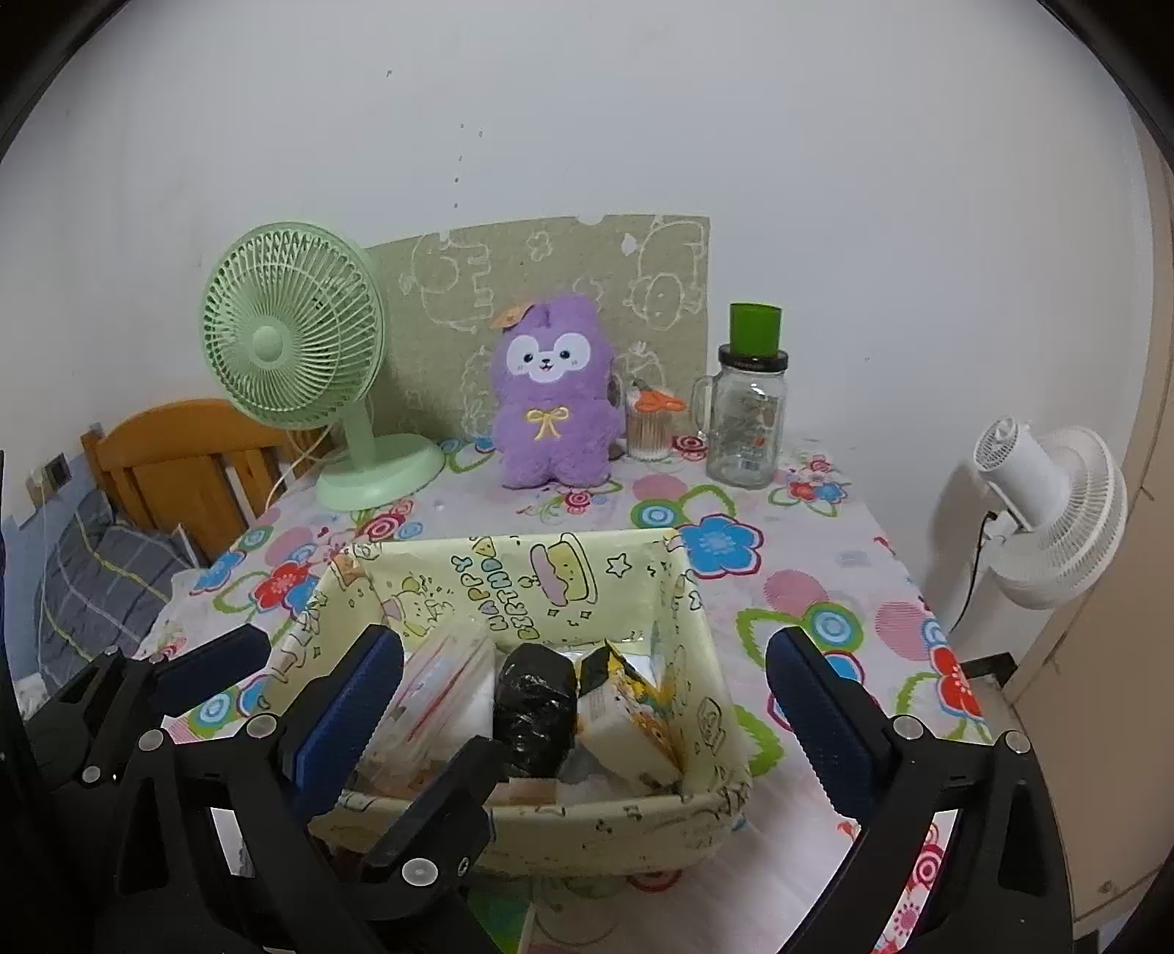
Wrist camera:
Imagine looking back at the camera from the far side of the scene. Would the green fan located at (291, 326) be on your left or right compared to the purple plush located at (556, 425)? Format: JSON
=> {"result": "right"}
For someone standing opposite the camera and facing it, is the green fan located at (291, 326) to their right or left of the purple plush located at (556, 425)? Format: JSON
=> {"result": "right"}
